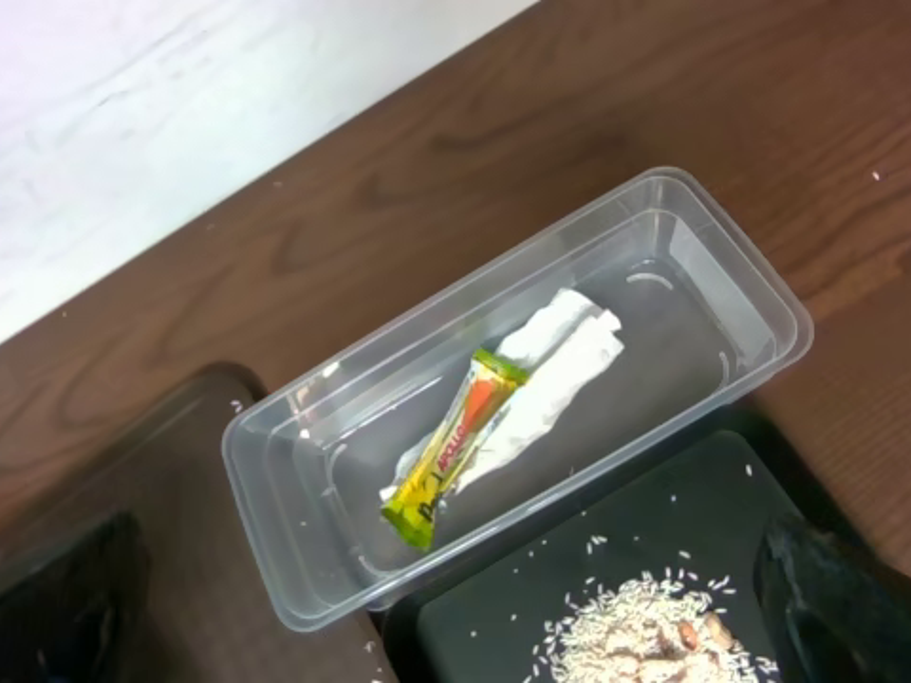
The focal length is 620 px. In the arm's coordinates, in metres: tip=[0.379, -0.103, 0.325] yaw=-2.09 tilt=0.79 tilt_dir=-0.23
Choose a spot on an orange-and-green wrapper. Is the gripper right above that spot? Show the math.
Orange-and-green wrapper: pixel (494, 380)
Going straight down, the gripper lands at: (585, 548)
Gap right in the image: about -0.053 m
Gap up in the image: about 0.110 m
Image right, in the arm's axes = (cos(yaw), sin(yaw)) = (cos(-2.09), sin(-2.09)) = (-0.496, -0.868)
Image up, in the arm's axes = (-sin(yaw), cos(yaw)) = (0.868, -0.496)
Move = gap right * image right + gap up * image up = -0.053 * (-0.496, -0.868) + 0.110 * (0.868, -0.496) = (0.122, -0.009) m
New position = tip + move = (0.379, -0.103) + (0.122, -0.009) = (0.501, -0.112) m
Distance to move = sqrt(0.122^2 + (-0.009)^2) = 0.122 m
Lined up (within 0.02 m)? 0.122 >= 0.02, so no
